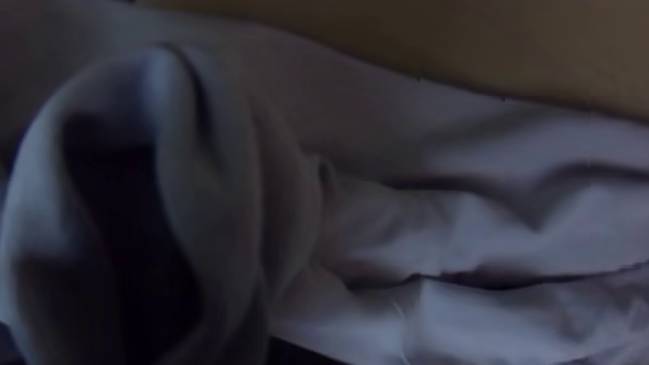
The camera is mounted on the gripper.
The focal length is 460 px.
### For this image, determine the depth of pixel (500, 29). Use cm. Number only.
27.8

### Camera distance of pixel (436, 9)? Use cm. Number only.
27.0

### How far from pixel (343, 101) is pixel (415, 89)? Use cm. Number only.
3.6

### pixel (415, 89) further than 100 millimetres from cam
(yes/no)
Yes.

